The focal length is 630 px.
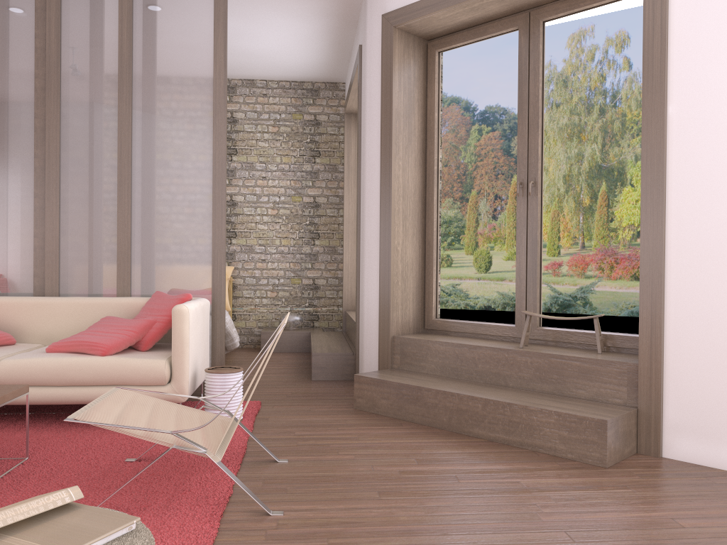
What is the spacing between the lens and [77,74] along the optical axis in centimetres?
474

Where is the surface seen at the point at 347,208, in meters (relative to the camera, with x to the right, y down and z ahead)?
(-0.18, -0.73, 7.27)

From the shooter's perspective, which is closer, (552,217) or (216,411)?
(216,411)

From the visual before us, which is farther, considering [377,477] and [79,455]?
[79,455]

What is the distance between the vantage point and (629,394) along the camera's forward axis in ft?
11.3

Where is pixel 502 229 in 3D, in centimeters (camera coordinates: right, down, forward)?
(98, -30, 444)

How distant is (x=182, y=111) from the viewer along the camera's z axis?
4760 millimetres

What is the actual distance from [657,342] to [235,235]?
5.34 m

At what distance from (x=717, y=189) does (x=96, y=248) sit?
13.5ft

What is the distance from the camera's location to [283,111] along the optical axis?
25.0 feet

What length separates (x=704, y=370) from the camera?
3182 millimetres

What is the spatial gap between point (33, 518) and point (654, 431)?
9.69 ft

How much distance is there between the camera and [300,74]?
7398 mm

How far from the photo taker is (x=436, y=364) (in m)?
4.39

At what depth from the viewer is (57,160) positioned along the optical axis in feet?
15.5

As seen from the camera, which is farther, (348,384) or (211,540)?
(348,384)

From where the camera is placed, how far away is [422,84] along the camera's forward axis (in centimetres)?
488

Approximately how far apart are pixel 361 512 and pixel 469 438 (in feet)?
4.20

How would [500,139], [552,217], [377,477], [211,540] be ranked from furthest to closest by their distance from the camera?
[500,139] > [552,217] > [377,477] > [211,540]

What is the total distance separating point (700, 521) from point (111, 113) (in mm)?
4520

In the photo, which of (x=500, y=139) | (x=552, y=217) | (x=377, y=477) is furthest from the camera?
(x=500, y=139)

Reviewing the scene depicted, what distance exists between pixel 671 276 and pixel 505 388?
3.91ft

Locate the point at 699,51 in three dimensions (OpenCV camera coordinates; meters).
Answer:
(1.71, -1.12, 3.20)
